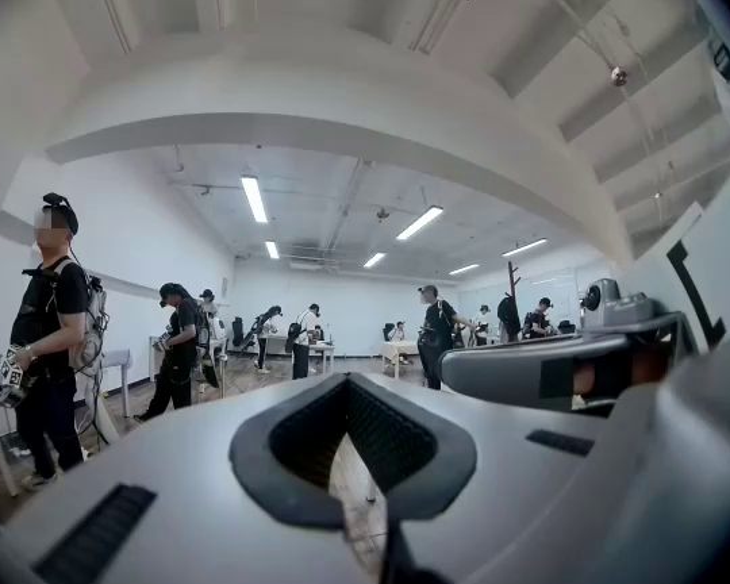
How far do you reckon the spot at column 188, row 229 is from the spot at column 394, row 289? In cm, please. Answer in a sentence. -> The actual distance between the spot at column 188, row 229 and the spot at column 394, row 289 is close to 554.4 centimetres.
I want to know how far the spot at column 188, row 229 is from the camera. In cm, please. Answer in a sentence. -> The camera is separated from the spot at column 188, row 229 by 264.3 centimetres.
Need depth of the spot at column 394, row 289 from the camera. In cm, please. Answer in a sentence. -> Looking through the camera, the spot at column 394, row 289 is about 639.5 centimetres away.
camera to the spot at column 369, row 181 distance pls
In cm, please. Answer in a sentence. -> Along the camera's viewing axis, the spot at column 369, row 181 is 296.6 centimetres out.
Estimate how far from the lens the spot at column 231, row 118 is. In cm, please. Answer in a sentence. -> The camera is separated from the spot at column 231, row 118 by 61.3 centimetres.
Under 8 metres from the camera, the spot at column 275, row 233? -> Yes.
